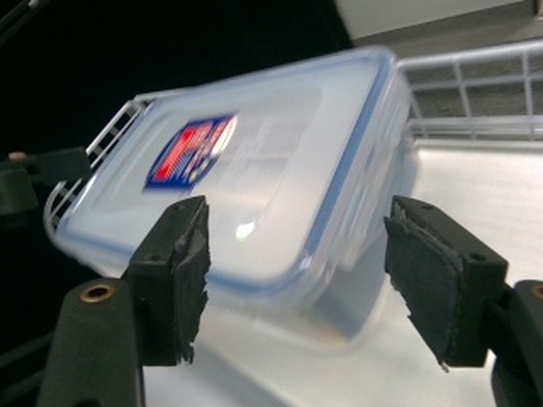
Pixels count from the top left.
Judge whether pixel column 421, row 29 lies more than 4.3m away from the camera. (yes/no)
No
Between pixel column 380, row 367 and pixel column 199, row 53, which is nearer the lens?
Pixel column 380, row 367
Is pixel column 189, row 60 farther from the camera than pixel column 426, row 302, or is it the other way around?
Pixel column 189, row 60
